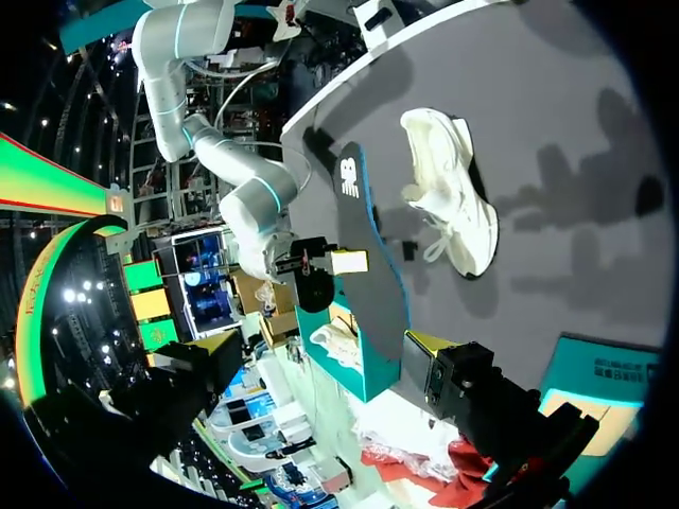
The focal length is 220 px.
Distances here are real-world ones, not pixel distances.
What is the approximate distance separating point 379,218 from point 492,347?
404mm

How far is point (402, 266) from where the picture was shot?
0.52 metres

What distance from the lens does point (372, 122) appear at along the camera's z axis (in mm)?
486

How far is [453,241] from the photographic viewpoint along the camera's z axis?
0.32 metres

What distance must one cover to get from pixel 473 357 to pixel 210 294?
249.37 inches

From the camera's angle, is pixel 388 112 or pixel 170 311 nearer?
pixel 388 112

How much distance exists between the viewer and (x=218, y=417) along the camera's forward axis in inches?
162.78

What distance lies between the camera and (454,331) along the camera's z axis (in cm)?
41.1

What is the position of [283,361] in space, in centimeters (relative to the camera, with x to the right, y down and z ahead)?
(-100.9, 239.9, 448.2)

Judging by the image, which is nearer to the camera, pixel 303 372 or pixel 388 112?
pixel 388 112

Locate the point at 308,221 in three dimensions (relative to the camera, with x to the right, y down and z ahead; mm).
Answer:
(-84, -122, 872)

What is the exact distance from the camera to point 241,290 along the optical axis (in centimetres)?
290.7

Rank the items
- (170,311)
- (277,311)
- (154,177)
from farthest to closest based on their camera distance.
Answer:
(170,311) > (277,311) > (154,177)

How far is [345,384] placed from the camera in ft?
1.95

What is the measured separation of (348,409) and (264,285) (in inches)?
83.51

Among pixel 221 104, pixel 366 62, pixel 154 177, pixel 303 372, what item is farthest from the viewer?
pixel 303 372

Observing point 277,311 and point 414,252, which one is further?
point 277,311

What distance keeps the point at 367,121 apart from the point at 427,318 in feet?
1.66

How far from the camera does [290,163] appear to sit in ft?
2.98

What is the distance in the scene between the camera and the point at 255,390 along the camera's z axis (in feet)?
17.29

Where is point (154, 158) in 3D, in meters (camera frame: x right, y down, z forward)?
(-1.679, -0.900, 1.525)

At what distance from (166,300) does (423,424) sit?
6717 millimetres

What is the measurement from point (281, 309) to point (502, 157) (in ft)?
9.38
